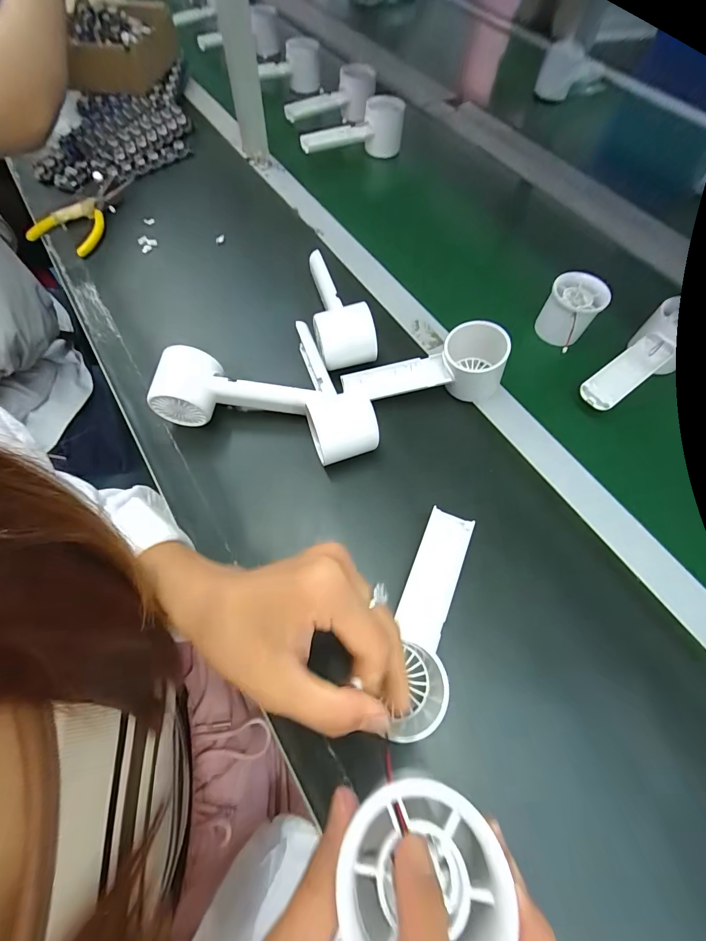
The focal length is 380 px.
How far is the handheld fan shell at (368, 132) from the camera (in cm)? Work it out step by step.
Edge pixels: (301, 135), (401, 141)
True size ~ 14.2 cm
Apparent size = sqrt((401 - 301)**2 + (141 - 135)**2) = 100 px
Distance from the camera = focal length * true size / apparent size = 380 * 14.2 / 100 = 54.0 cm
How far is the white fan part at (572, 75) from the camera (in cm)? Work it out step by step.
Edge pixels: (534, 86), (603, 86)
True size ~ 11.6 cm
Apparent size = 603 - 534 = 69 px
Distance from the camera = focal length * true size / apparent size = 380 * 11.6 / 69 = 63.9 cm
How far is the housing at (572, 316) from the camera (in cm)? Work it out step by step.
Edge pixels: (596, 277), (539, 339)
True size ~ 8.9 cm
Apparent size = sqrt((596 - 539)**2 + (339 - 277)**2) = 84 px
Distance from the camera = focal length * true size / apparent size = 380 * 8.9 / 84 = 40.3 cm
